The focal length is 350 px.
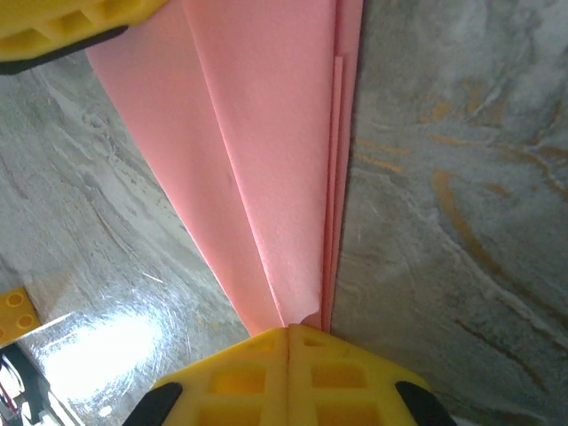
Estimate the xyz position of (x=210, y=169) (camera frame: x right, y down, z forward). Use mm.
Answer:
(-21, -12, 96)

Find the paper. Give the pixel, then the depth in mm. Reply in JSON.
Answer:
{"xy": [267, 160], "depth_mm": 82}

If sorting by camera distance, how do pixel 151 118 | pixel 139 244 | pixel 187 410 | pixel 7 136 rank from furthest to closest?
pixel 7 136, pixel 139 244, pixel 151 118, pixel 187 410

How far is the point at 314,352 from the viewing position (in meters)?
0.075

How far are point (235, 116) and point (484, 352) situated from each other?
0.241 ft

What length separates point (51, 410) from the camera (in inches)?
11.57

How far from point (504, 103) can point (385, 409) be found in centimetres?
5.2

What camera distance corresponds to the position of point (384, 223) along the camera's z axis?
0.071 m

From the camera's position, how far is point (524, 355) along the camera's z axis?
6.2 cm

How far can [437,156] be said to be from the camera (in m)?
0.062

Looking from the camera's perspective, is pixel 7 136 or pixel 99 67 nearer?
pixel 99 67

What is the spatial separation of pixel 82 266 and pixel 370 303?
14.9 cm

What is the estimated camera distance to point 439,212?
0.064 meters

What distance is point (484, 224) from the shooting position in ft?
0.198

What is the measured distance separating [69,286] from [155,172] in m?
0.118

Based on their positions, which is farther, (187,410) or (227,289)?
(227,289)

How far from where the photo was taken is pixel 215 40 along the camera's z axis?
0.081m

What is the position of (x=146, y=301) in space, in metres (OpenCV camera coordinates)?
(-0.056, 0.036, 0.140)
